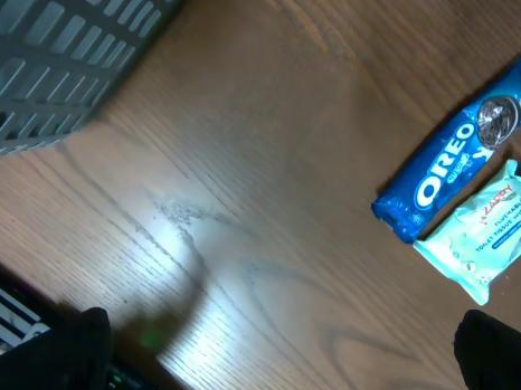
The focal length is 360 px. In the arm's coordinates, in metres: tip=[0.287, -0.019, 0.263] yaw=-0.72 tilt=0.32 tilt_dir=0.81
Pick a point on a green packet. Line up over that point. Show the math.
Green packet: pixel (510, 216)
Spot straight below the gripper: (276, 198)
Error right in the picture ≈ 0.210 m
Error up in the picture ≈ -0.009 m
Picture right, in the arm's axes = (cos(yaw), sin(yaw)) = (cos(-0.72), sin(-0.72)) = (0.752, -0.659)
Picture up, in the arm's axes = (-sin(yaw), cos(yaw)) = (0.659, 0.752)
Move = error right * picture right + error up * picture up = 0.210 * (0.752, -0.659) + (-0.009) * (0.659, 0.752) = (0.152, -0.145) m
Target = tip + move = (0.287, -0.019) + (0.152, -0.145) = (0.439, -0.164) m
Distance to move = sqrt(0.152^2 + (-0.145)^2) = 0.210 m
Lined up before the move (within 0.02 m)? 0.210 >= 0.02, so no
